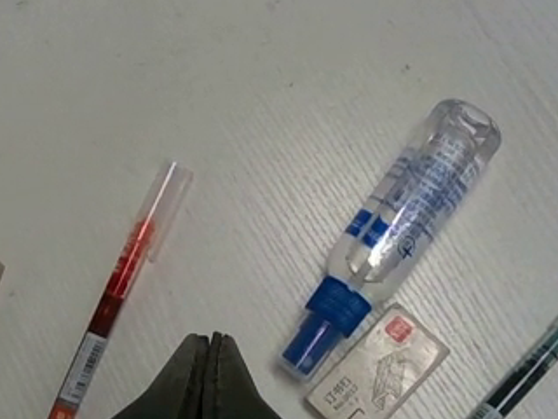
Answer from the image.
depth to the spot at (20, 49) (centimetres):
33.0
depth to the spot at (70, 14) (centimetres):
33.5
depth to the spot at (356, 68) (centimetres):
32.5
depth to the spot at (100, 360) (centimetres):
28.8
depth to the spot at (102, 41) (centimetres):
33.1
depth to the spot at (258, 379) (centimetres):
28.6
